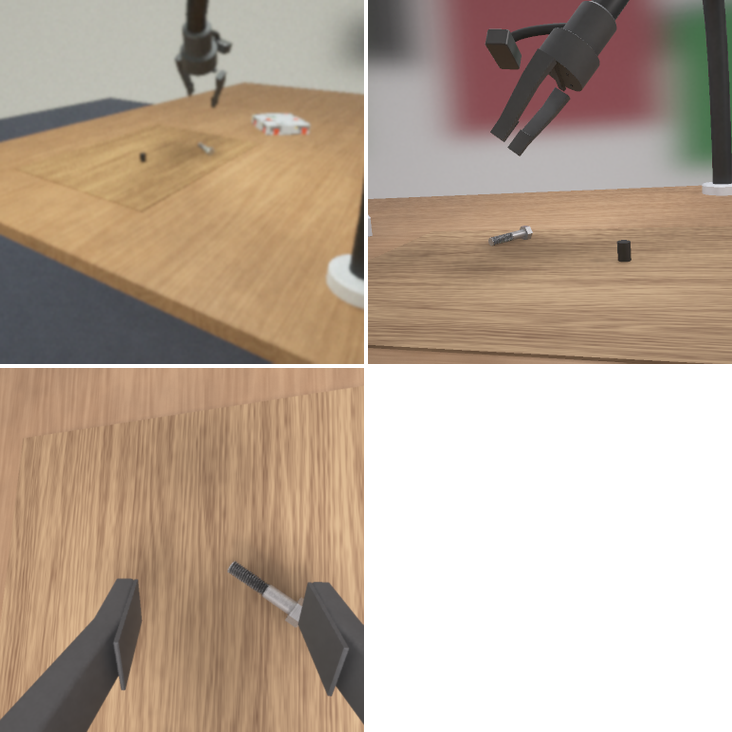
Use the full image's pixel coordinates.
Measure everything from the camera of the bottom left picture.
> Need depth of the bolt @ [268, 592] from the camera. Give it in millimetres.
229 mm.
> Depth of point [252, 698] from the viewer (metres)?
0.237 m.
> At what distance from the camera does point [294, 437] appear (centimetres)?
25.5 cm.
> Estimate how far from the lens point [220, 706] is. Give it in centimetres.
24.4 cm.
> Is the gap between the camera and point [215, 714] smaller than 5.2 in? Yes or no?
No.
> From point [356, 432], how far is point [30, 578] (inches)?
13.4 in.
